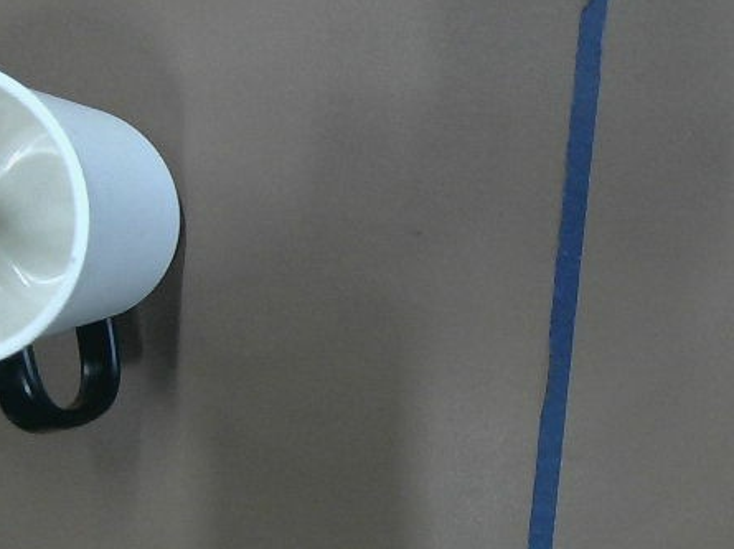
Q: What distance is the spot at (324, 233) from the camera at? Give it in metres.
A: Approx. 0.315 metres
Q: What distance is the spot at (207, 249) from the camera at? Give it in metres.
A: Approx. 0.323 metres
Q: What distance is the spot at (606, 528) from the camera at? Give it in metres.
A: Approx. 0.311 metres
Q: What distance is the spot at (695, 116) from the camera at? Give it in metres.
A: Approx. 0.288 metres
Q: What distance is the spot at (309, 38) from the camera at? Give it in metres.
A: Approx. 0.307 metres
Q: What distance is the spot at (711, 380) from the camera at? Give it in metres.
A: Approx. 0.298 metres
